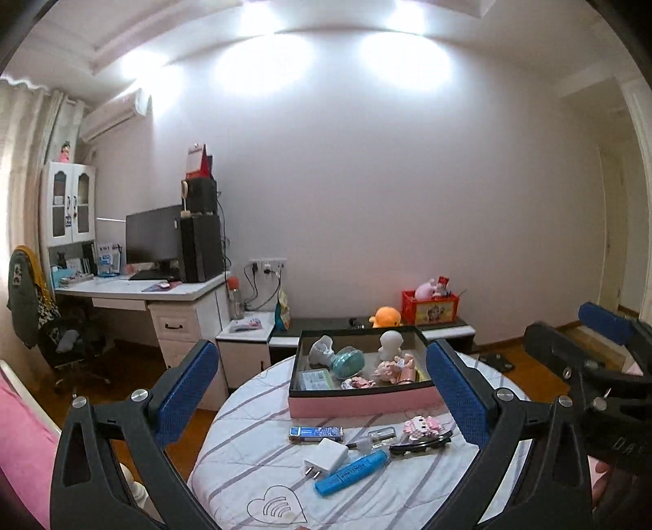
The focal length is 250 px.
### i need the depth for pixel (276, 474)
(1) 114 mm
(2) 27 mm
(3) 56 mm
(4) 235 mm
(4) 235 mm

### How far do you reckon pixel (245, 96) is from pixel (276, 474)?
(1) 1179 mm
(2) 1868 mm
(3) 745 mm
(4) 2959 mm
(2) 1868 mm

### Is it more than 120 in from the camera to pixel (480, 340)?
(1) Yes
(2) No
(2) No

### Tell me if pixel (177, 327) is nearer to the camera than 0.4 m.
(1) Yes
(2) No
(2) No

